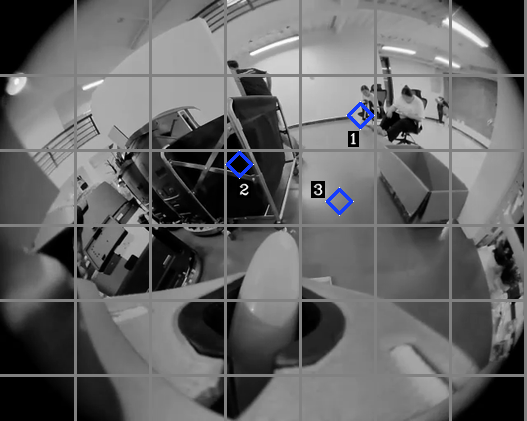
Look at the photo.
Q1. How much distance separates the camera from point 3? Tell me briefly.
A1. I'd say 0.906 metres.

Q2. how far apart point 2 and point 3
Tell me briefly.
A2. About 0.811 metres, straight-line.

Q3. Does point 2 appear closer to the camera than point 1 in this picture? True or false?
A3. True.

